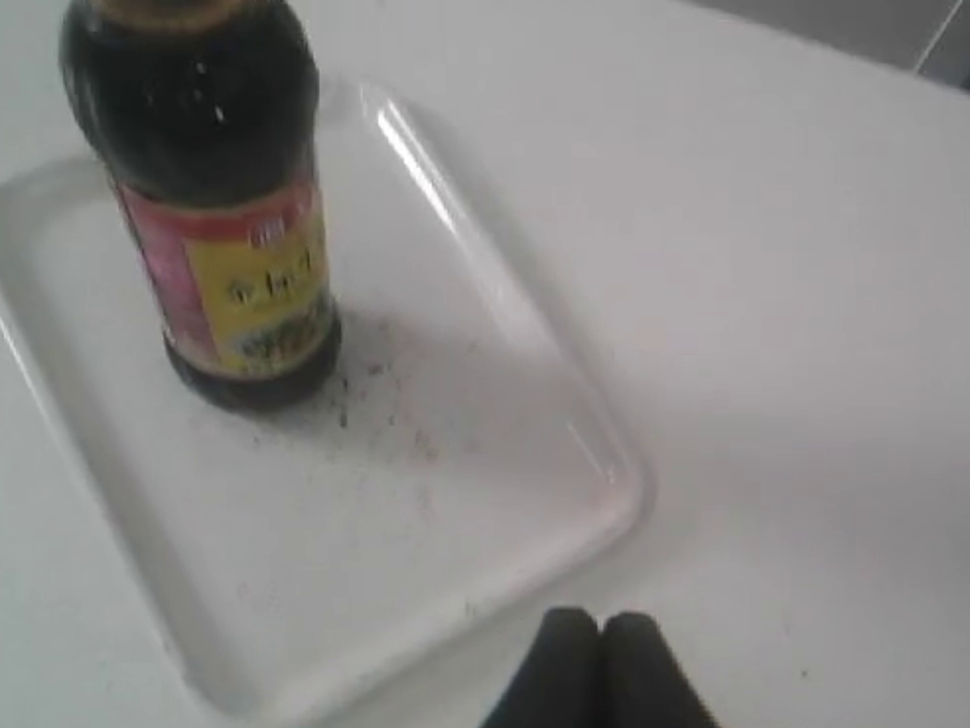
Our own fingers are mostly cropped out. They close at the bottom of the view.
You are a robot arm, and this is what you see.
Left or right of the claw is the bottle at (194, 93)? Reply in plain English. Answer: To reach the bottle at (194, 93), the hand has to go left.
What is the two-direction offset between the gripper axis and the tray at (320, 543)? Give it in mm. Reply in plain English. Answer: Aligning the claw with the tray at (320, 543) in gripper coordinates takes 106mm to the left and 101mm down.
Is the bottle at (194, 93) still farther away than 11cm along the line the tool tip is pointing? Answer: Yes
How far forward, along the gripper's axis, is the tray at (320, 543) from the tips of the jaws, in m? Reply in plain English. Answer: Along where the gripper points, the separation between its tips and the tray at (320, 543) is 0.241m.
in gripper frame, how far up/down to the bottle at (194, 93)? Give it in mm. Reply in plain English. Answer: For the arm to point straight at the bottle at (194, 93), its up/down shift in the gripper frame is 65mm up.
